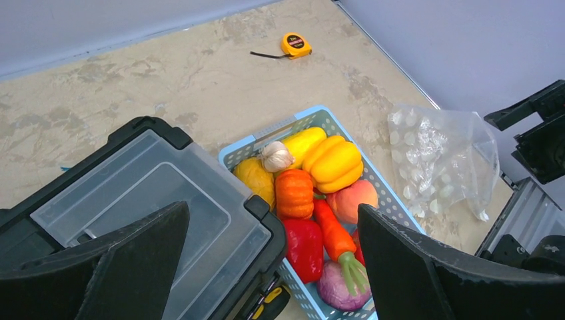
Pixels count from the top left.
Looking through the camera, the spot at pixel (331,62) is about 66.4 centimetres away.
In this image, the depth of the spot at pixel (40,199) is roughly 20.2 centimetres.
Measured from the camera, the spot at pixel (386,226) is 10.8 centimetres away.
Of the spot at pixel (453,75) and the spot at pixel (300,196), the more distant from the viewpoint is the spot at pixel (453,75).
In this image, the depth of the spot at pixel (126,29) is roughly 51.8 centimetres.
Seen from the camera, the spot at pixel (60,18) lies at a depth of 43.4 centimetres.
